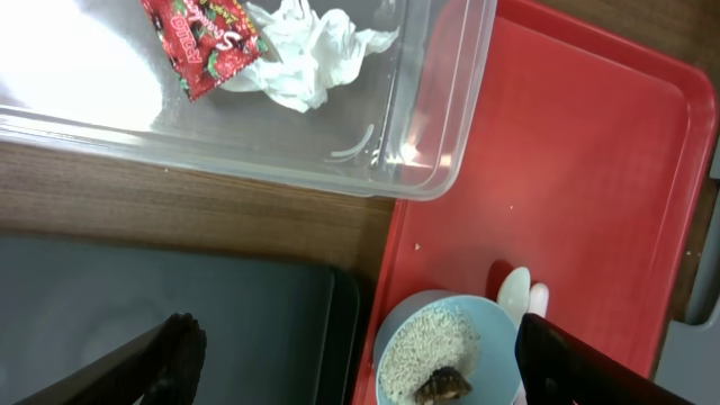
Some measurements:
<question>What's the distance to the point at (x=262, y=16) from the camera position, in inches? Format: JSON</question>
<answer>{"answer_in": 8.7}</answer>
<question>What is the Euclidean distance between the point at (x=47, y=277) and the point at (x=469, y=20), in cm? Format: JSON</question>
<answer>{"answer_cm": 29.3}</answer>
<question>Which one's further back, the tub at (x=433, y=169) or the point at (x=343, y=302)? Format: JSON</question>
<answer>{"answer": "point at (x=343, y=302)"}</answer>
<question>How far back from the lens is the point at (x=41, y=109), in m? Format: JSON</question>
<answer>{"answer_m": 0.221}</answer>
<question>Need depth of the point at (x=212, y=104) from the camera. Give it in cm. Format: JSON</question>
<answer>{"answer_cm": 24.3}</answer>
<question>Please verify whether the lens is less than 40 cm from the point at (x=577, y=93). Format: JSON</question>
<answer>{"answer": true}</answer>
